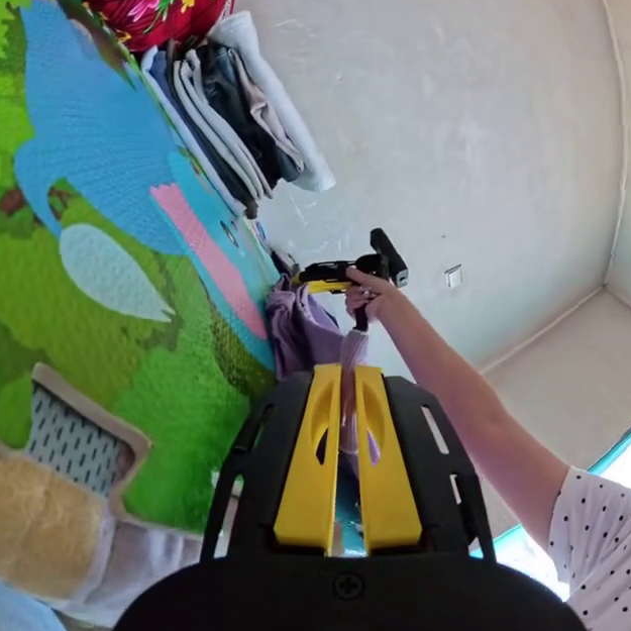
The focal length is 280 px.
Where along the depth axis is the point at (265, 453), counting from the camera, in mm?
roughly 77 mm
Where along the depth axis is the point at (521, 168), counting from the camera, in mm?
roughly 1146 mm
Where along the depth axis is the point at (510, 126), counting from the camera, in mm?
roughly 1007 mm
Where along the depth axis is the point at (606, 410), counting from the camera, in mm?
roughly 1401 mm
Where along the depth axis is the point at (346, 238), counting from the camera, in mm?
roughly 1257 mm
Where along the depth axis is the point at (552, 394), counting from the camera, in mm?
roughly 1734 mm
